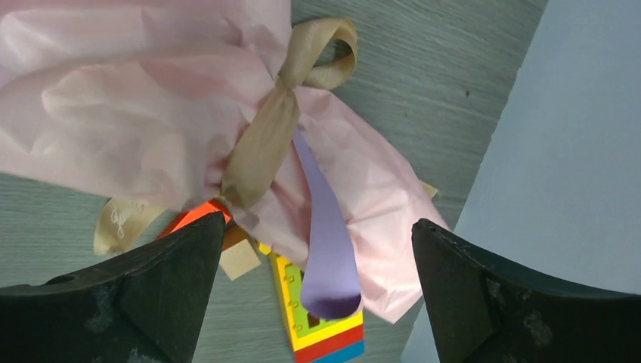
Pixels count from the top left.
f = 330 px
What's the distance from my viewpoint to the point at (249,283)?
268 mm.
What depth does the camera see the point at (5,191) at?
182 mm.
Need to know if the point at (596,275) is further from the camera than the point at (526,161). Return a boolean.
False
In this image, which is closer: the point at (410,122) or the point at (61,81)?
The point at (61,81).
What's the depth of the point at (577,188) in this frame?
275 mm.
